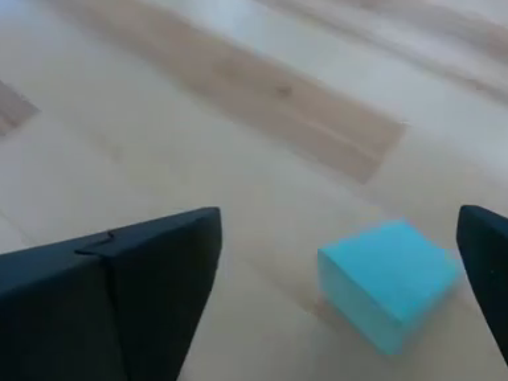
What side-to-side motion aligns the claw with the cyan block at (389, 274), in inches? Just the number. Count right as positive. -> 0.7
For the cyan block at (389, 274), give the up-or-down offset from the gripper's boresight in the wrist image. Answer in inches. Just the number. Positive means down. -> 0.9
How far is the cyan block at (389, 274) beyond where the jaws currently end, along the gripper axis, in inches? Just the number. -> 0.5
